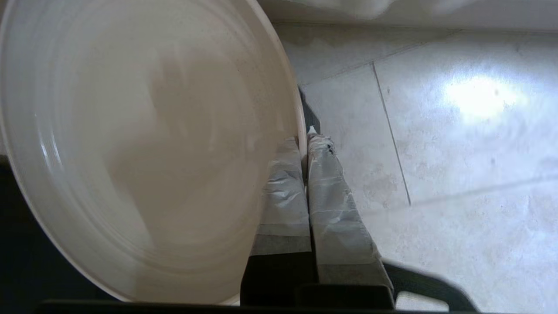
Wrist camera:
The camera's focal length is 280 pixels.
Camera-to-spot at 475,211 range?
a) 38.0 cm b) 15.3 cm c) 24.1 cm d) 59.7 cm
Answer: d) 59.7 cm
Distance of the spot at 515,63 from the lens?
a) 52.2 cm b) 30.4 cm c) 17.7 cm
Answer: a) 52.2 cm
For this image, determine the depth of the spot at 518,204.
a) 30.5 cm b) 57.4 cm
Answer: b) 57.4 cm
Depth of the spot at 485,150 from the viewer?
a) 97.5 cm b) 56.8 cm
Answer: b) 56.8 cm
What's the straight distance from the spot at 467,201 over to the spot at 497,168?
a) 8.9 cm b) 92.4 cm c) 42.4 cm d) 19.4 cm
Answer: a) 8.9 cm
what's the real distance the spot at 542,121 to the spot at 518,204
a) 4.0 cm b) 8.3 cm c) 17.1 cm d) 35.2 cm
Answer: c) 17.1 cm
